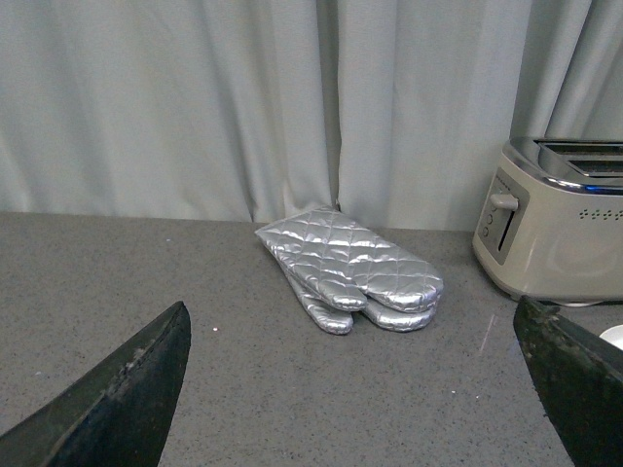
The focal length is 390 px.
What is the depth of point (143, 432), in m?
0.076
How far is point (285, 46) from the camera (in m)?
0.522
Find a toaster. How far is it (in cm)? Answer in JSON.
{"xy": [548, 240], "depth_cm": 47.0}
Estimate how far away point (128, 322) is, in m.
0.479
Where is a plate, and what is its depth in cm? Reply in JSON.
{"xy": [617, 333], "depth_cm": 47.3}
